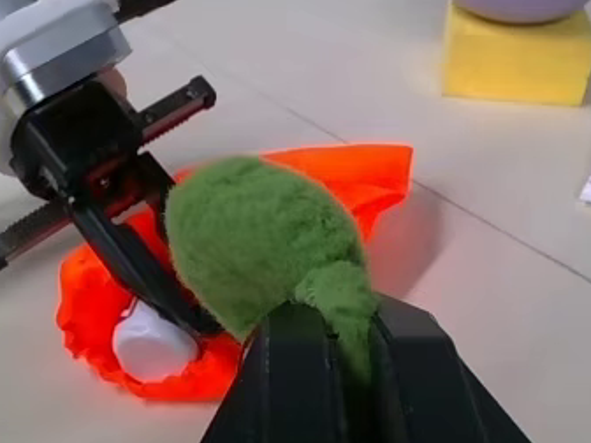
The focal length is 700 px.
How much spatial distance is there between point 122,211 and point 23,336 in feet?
0.299

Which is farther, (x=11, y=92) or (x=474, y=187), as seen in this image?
(x=474, y=187)

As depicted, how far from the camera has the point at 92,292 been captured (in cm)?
27.3

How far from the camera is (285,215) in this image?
0.319 feet

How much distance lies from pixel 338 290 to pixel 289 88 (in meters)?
0.450

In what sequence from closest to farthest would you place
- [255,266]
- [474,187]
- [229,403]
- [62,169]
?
[229,403] → [255,266] → [62,169] → [474,187]

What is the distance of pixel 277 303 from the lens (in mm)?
97

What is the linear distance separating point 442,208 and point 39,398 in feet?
0.794

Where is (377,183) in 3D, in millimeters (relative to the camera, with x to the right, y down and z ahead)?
(43, -19, 367)

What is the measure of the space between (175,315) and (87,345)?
1.71 inches

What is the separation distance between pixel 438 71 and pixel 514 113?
0.080 meters

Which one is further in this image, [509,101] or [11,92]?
[509,101]

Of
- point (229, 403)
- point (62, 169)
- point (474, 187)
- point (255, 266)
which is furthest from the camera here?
point (474, 187)

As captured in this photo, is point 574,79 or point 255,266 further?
point 574,79

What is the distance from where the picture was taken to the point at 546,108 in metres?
0.510

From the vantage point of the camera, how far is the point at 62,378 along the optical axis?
30.2 cm

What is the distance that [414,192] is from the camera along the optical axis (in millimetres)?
422

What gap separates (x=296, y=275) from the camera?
9.5 centimetres

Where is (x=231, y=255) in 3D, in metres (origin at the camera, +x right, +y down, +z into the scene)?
(-0.009, 0.005, 0.100)

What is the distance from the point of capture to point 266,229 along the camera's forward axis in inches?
3.82

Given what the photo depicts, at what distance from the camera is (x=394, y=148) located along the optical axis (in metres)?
0.380

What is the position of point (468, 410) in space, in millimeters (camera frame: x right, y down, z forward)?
(17, 18, 67)

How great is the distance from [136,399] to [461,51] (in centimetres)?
34.1
